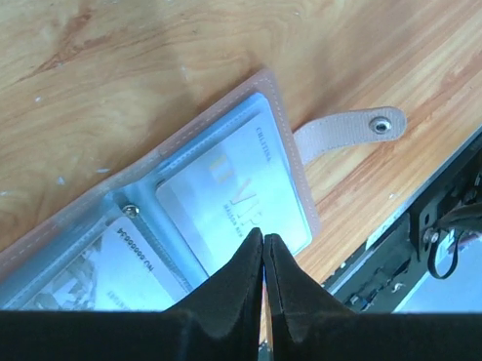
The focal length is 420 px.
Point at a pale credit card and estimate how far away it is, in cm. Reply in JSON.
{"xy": [227, 195], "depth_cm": 17.4}
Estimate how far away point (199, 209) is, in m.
0.168
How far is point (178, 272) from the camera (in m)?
0.174
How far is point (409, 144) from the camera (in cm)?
28.7
